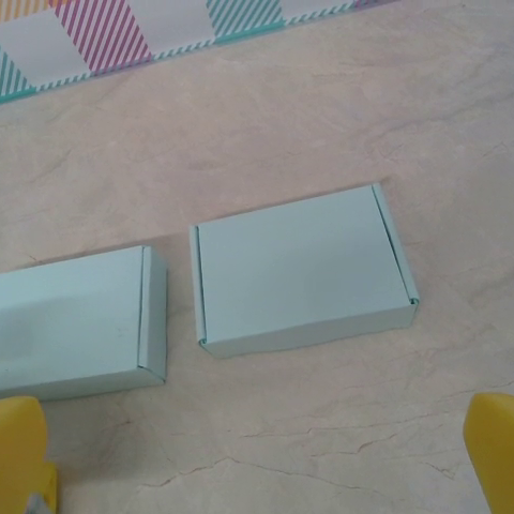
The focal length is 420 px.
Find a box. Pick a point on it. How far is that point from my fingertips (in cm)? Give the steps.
Where the fingertips would meet: at (253, 417), depth ≈ 9.3 cm
Box: at (307, 272), depth ≈ 30.2 cm
Forward = object depth - fingertip depth = 30.2 - 9.3 = 20.9 cm
Right of the fingertips ≈ 4.2 cm
Down from the fingertips ≈ -2.5 cm
Distance = √(forward² + right² + down²) = √(20.9² + 4.2² + (-2.5)²) = 21.5 cm
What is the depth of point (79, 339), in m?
0.315
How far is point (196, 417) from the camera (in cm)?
31.3
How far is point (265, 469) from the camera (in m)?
0.287
